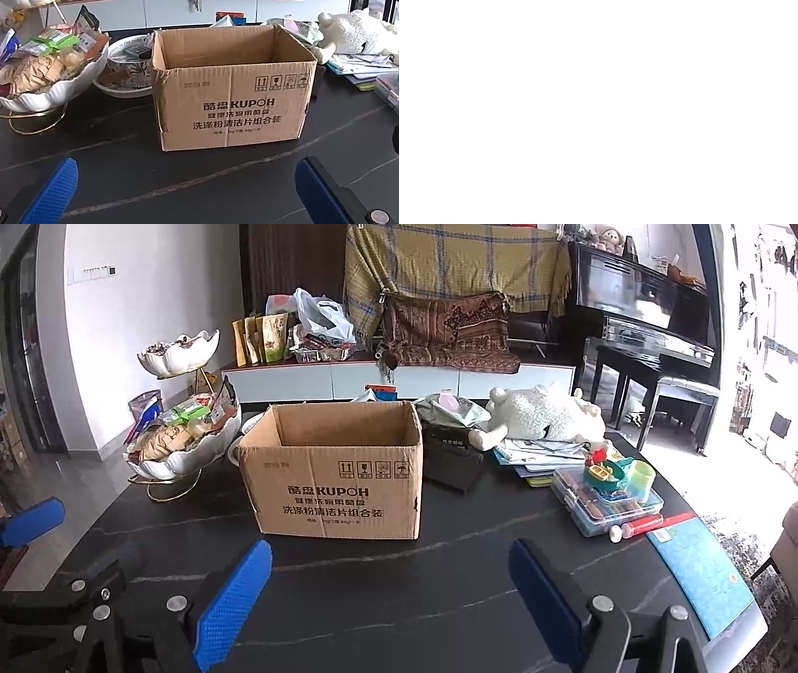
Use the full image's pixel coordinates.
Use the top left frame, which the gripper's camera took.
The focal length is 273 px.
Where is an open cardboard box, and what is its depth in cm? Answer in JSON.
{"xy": [231, 101], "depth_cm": 38.0}
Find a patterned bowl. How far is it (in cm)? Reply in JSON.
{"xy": [126, 74], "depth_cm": 56.0}
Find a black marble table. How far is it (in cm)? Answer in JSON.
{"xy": [185, 215], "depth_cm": 33.3}
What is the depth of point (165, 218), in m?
0.330
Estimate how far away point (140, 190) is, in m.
0.371
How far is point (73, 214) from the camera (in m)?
0.331
